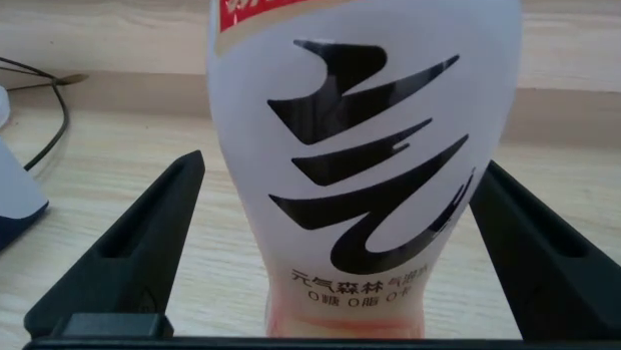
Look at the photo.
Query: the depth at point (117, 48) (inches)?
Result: 19.5 in from the camera.
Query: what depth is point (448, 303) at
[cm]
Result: Somewhere near 18.5 cm.
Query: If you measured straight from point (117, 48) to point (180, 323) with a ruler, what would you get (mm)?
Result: 472 mm
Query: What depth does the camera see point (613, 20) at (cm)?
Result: The camera is 32.3 cm from point (613, 20).
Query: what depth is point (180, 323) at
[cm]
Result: Roughly 18.4 cm from the viewpoint.
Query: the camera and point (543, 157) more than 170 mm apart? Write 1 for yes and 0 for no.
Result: 1
